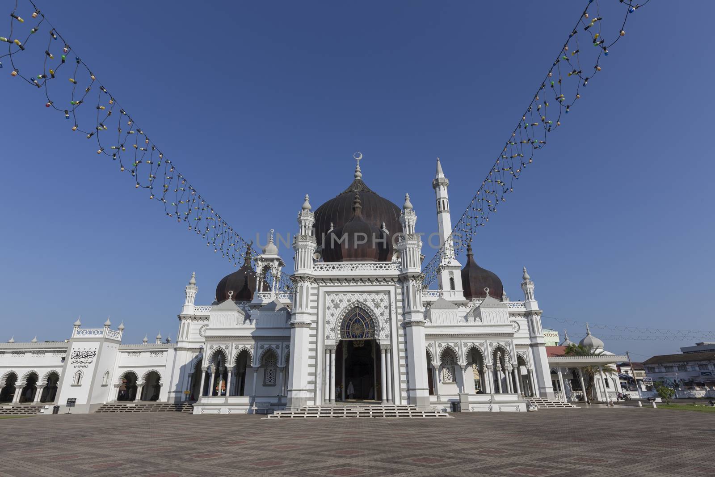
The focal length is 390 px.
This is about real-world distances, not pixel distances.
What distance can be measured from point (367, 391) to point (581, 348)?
26.4 meters

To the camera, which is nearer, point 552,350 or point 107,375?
point 107,375

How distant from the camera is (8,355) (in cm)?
3362

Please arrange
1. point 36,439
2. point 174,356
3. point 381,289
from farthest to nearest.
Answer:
1. point 174,356
2. point 381,289
3. point 36,439

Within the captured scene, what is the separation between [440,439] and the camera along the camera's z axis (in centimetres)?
1163

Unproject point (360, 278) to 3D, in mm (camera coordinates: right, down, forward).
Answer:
(182, 2492, 24266)

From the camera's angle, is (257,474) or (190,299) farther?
(190,299)

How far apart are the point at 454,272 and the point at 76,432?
1133 inches

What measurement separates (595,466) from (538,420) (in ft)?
38.5

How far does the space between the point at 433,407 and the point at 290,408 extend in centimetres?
833

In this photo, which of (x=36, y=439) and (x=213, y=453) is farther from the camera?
(x=36, y=439)

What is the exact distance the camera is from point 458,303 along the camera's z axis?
3312cm

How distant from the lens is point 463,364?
25484mm

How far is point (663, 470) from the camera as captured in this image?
273 inches

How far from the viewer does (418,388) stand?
21656 mm

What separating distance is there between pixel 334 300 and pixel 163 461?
15918 mm

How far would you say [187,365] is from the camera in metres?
33.3

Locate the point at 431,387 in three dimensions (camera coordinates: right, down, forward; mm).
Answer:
(5130, 10260, 26703)

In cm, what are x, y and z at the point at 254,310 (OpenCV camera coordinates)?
(-745, 520, 2802)

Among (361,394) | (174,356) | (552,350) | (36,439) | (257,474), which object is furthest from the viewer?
(552,350)

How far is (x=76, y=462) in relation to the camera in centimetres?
849

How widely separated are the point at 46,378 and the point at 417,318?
3254 centimetres

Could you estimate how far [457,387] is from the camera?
1024 inches
